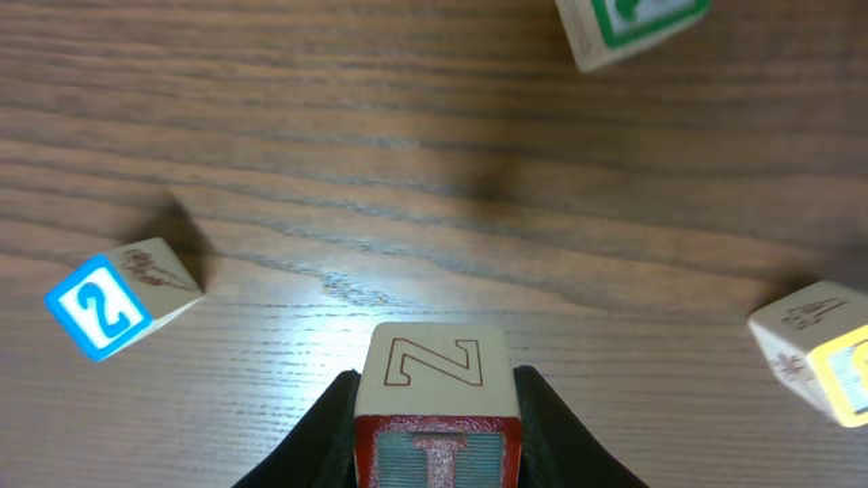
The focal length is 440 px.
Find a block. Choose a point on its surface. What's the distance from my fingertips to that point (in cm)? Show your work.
Where the fingertips would meet: pixel (429, 403), depth ~ 9.5 cm
Block: pixel (130, 289), depth ~ 14.9 cm
Ahead = object depth - fingertip depth = 14.9 - 9.5 = 5.4 cm
Right of the fingertips ~ -10.2 cm
Down from the fingertips ~ -1.9 cm
Straight-line distance = sqrt(ahead**2 + right**2 + down**2) = sqrt(5.4**2 + (-10.2)**2 + (-1.9)**2) = 11.7 cm
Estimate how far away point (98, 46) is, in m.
0.163
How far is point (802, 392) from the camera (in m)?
0.149
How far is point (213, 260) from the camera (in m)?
0.175
